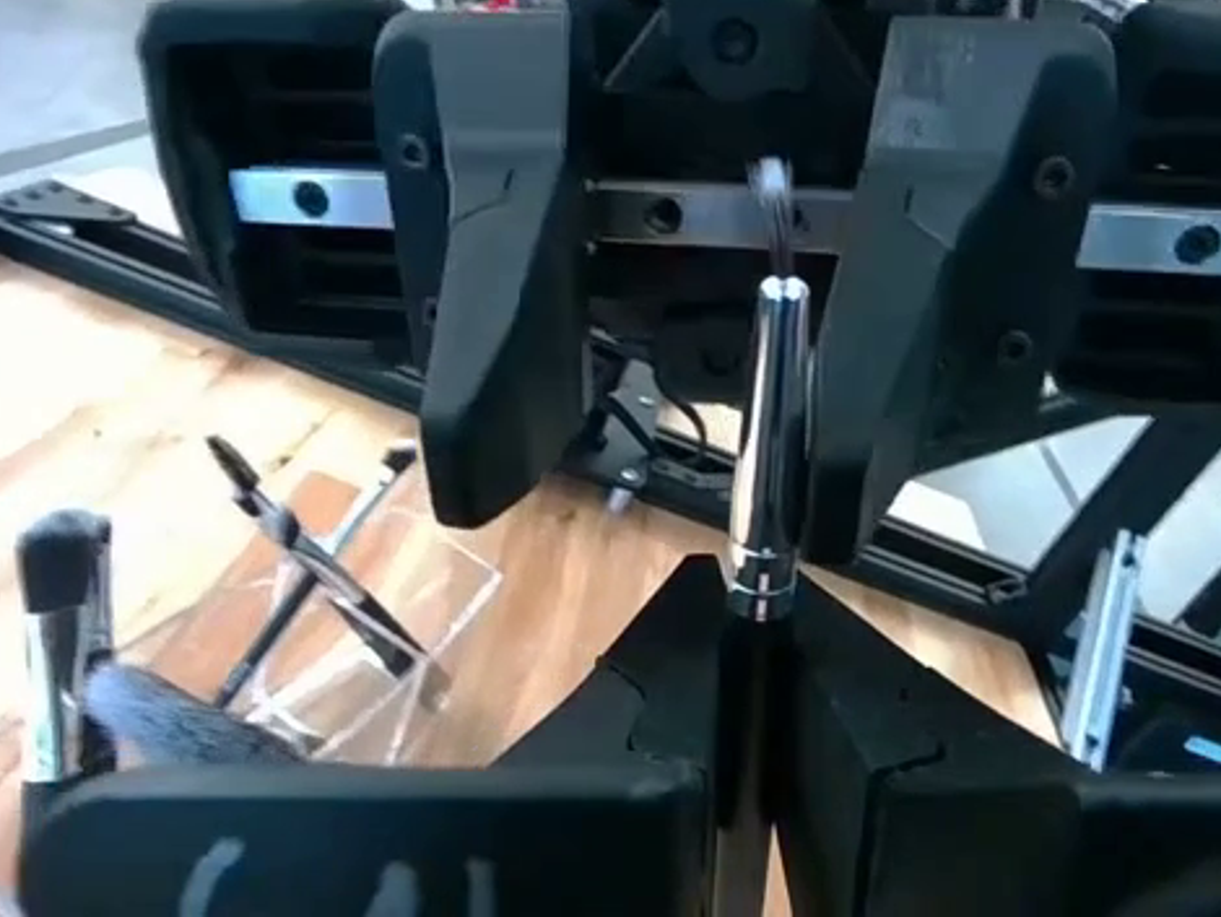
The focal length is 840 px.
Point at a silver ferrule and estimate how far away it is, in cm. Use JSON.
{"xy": [765, 500], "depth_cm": 8.7}
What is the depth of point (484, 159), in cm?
10.8
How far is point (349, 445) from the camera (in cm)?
49.6
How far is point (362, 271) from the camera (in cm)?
15.5
